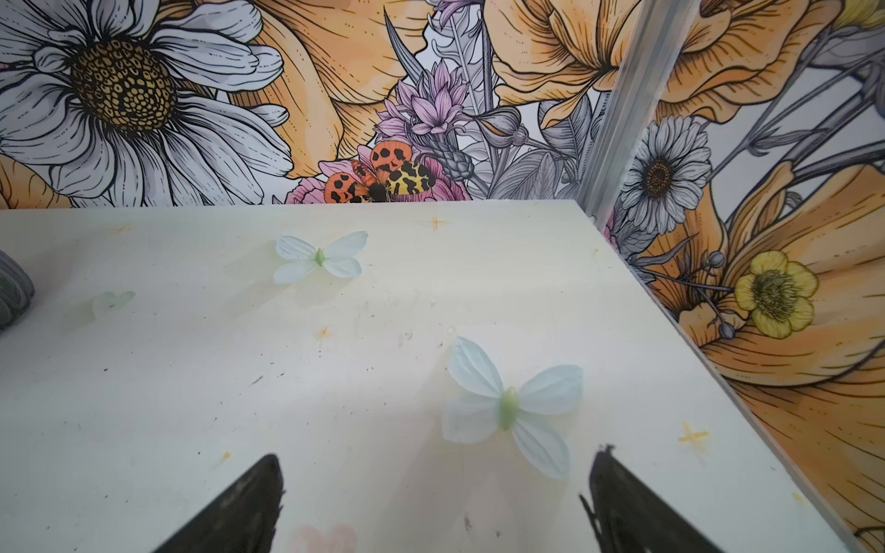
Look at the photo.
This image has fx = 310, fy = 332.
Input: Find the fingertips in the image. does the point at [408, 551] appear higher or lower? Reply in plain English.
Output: In the image, the point at [408, 551] appears lower than the fingertips.
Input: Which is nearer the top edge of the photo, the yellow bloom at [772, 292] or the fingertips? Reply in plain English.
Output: The yellow bloom at [772, 292] is closer to the top edge than the fingertips.
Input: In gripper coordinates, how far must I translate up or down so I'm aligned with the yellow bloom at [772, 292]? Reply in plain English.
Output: Go 1 inch down.
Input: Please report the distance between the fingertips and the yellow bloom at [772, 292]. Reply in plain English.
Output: Distance is 13 inches.
